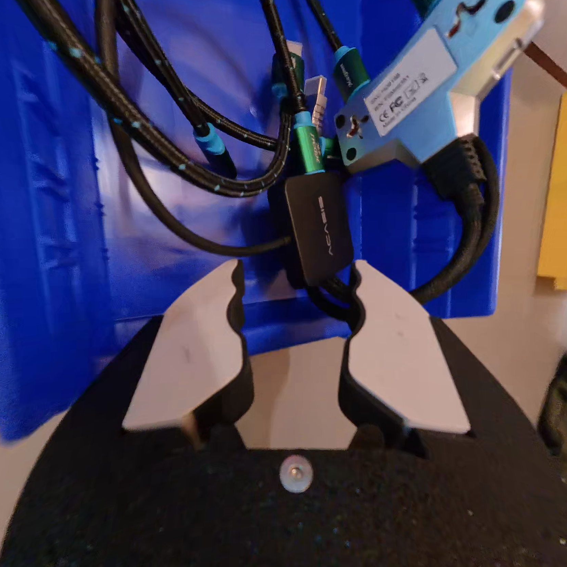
Q: distance from camera to the silver T-shaped HDMI switch at [431, 74]?
A: Maybe 0.127 m.
Q: Work out how far the blue plastic bin at [59, 205] is from the camera's viewpoint.
A: Roughly 0.099 m.
Q: The surface at [361, 157] — depth?
A: Roughly 0.160 m from the viewpoint.
Q: What is the depth value of the surface at [150, 428]?
A: 0.061 m or so.
Q: Hey, which is nearer the camera, the surface at [511, 322] or the surface at [34, 66]?
A: The surface at [34, 66] is nearer the lens.
Q: Find the real distance, not the image one, between the blue plastic bin at [59, 205] and the silver T-shaped HDMI switch at [431, 74].
A: Best guess: 0.166 m.
Q: How far is the surface at [373, 366] from where the picture was taken?
A: Roughly 0.072 m from the viewpoint.
Q: Depth of the surface at [354, 367] from the viewer?
A: I'd say 0.072 m.
